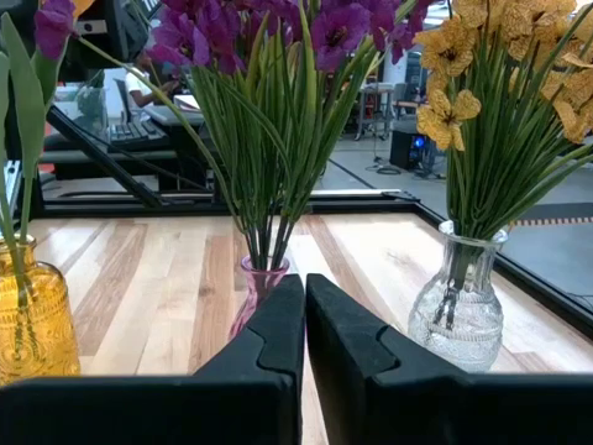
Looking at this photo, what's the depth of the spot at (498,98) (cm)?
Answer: 27.4 cm from the camera.
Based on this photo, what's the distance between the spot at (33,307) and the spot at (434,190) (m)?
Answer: Straight line: 4.311 m.
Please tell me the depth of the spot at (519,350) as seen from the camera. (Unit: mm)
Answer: I'd say 409 mm.
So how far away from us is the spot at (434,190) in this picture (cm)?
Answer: It's 426.4 cm away.
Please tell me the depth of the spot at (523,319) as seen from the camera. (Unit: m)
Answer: Close to 0.465 m.
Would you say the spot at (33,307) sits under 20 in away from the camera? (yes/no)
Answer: yes
